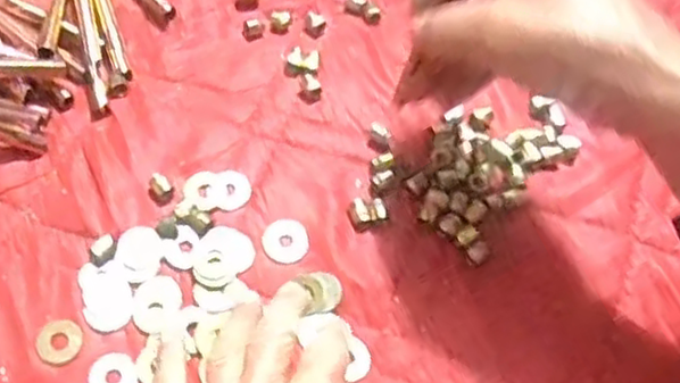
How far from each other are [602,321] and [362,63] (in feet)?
0.62

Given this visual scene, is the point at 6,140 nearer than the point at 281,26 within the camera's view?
Yes

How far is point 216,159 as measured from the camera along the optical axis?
41.9 centimetres

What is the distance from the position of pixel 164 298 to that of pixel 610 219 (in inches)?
9.07

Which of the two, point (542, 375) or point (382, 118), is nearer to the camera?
point (542, 375)

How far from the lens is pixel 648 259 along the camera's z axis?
0.41 m

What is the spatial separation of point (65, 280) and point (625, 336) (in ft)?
0.89

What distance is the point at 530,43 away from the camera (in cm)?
31.3

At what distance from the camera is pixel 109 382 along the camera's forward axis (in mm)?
356

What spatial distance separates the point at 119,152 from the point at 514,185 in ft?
0.68

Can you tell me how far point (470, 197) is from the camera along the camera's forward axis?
16.27 inches

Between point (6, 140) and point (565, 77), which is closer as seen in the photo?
point (565, 77)

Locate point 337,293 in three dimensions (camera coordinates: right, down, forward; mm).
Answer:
(-2, 50, 384)

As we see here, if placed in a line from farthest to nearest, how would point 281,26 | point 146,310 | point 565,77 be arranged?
point 281,26, point 146,310, point 565,77

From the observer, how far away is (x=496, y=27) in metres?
0.32

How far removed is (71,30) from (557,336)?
1.007 ft

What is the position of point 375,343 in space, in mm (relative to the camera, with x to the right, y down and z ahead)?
(17, 73, 377)

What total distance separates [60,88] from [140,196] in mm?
83

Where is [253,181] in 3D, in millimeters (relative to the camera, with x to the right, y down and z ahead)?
(-46, -5, 415)

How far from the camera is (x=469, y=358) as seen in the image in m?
0.38

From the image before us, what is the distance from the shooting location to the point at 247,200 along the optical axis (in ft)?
1.34

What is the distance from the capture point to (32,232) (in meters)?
0.39

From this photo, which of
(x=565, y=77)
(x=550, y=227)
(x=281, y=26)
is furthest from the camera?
(x=281, y=26)
